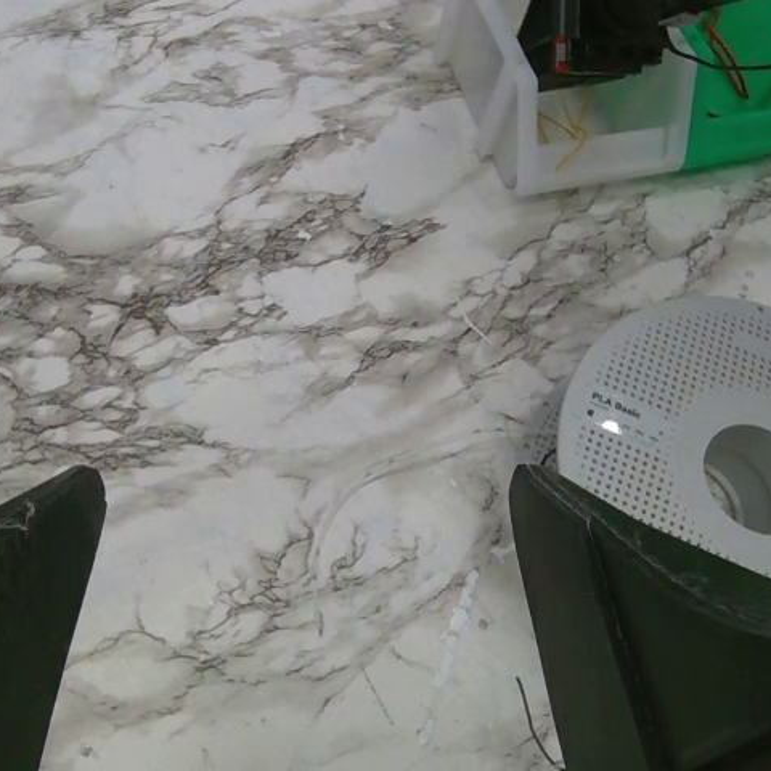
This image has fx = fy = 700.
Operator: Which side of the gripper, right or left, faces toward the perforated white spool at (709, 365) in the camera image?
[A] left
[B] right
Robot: B
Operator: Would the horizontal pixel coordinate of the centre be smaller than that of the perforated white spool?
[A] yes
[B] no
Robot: A
